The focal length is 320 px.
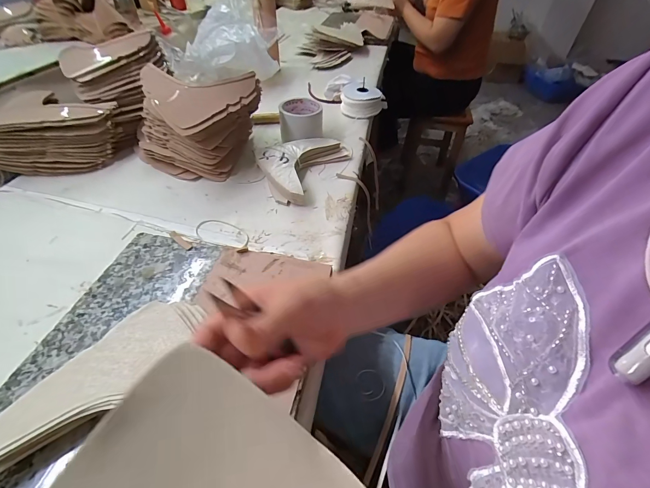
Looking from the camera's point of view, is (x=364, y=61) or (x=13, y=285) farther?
(x=364, y=61)

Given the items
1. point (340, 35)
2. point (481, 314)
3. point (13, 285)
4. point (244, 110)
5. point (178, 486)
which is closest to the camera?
point (178, 486)

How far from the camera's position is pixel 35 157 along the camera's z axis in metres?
0.558

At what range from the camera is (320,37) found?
1.100 metres

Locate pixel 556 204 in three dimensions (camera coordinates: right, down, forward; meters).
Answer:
(0.151, -0.026, 0.210)

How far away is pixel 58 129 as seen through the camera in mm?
546

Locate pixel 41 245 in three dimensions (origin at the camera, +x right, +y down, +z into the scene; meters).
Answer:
(-0.407, 0.003, 0.460)

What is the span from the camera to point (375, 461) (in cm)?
40.2

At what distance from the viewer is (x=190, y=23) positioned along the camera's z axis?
1106 mm

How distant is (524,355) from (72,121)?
2.345 feet

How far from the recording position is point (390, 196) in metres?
1.703

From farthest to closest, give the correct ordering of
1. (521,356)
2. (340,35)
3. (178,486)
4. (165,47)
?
(340,35) > (165,47) > (521,356) > (178,486)

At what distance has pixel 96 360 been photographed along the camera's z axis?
30.0cm

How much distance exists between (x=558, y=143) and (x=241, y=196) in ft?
1.511

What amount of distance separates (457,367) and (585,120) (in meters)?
0.180

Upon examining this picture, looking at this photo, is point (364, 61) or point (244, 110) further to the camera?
point (364, 61)

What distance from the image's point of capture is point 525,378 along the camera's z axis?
18.2 cm

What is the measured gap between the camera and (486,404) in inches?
7.62

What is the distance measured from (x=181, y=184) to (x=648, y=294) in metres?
0.603

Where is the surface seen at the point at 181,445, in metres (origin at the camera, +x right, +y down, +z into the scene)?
(-0.075, 0.106, 0.168)

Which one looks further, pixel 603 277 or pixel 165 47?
pixel 165 47

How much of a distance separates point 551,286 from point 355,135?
24.24 inches

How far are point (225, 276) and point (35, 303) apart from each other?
9.40 inches
